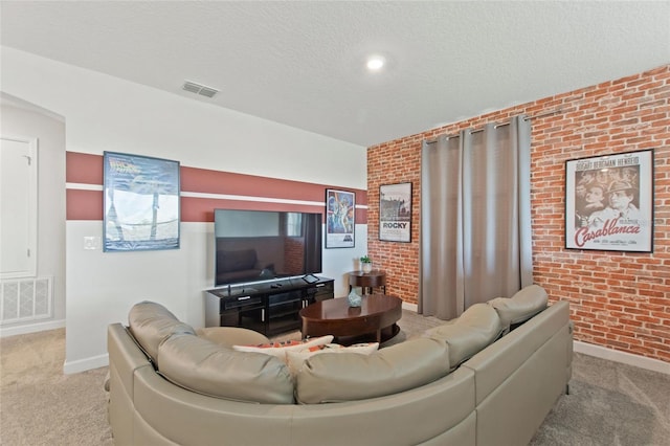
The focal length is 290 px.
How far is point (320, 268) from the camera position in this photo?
13.9 ft

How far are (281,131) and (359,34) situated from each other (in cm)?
218

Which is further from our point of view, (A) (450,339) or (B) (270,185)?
(B) (270,185)

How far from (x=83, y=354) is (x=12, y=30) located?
274 centimetres

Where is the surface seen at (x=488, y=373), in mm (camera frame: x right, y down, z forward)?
(691, 677, 1307)

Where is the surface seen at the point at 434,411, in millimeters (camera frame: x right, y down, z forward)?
(369, 698, 1070)

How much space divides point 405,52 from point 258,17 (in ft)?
3.91

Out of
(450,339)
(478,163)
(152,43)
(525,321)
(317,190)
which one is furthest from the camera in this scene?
(317,190)

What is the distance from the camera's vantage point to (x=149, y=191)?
3016mm

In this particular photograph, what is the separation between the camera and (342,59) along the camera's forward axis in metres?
2.51

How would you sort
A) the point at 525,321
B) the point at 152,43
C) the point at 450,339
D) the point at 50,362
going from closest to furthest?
the point at 450,339
the point at 525,321
the point at 152,43
the point at 50,362

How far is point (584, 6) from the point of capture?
1911mm

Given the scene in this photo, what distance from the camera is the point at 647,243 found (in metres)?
2.70

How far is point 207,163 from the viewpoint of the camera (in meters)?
3.47

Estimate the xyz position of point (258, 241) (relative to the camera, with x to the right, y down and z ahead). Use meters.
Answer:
(-0.95, 0.23, 3.57)

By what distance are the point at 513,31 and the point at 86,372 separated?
181 inches

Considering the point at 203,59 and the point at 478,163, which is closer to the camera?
the point at 203,59

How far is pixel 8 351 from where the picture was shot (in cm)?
305

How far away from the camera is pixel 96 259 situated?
2777 millimetres

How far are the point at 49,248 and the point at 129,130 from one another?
86.4 inches

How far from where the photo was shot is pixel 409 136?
4.69 m

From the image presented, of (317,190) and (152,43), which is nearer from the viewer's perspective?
(152,43)

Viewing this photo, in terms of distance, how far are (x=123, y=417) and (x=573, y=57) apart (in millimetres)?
4022
